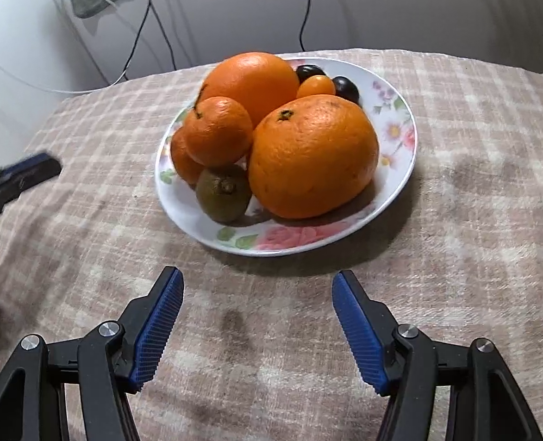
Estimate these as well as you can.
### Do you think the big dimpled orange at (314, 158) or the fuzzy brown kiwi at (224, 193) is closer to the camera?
That would be the big dimpled orange.

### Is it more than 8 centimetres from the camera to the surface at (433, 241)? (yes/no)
Yes

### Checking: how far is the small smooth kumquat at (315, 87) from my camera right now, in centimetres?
Maybe 16.5 centimetres.

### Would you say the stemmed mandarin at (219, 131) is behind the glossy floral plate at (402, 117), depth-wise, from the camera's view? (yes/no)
No

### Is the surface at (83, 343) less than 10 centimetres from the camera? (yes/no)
Yes

